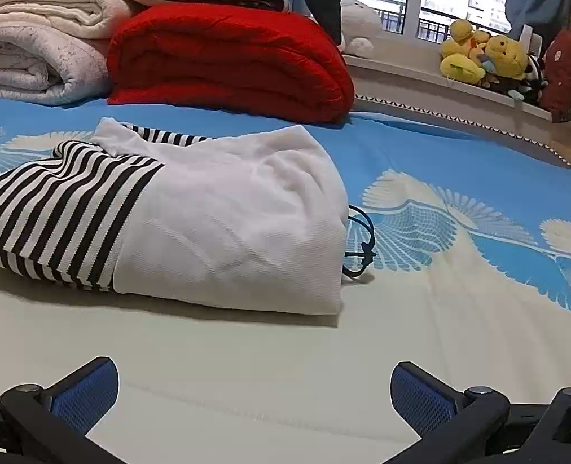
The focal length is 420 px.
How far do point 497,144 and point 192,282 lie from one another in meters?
1.13

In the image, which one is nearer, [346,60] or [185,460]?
[185,460]

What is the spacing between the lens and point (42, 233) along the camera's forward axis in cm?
28.4

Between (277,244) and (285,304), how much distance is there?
4.5 centimetres

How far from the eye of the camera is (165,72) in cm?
92.6

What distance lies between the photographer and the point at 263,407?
0.790 ft

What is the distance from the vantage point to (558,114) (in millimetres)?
1296

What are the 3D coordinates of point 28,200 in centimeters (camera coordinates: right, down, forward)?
(-20.3, -2.9, 28.9)

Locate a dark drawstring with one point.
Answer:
(363, 241)

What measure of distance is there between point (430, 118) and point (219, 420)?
1216 millimetres

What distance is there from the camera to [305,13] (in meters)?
1.07

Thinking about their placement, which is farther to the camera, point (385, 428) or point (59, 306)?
point (59, 306)

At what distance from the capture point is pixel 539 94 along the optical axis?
1.38 meters

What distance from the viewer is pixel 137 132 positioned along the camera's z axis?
0.48m

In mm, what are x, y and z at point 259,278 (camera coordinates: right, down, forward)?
(-19, 33, 301)

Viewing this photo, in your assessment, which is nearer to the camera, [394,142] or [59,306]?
[59,306]

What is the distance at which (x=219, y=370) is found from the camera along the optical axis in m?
0.26

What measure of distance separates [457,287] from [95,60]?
0.98 metres
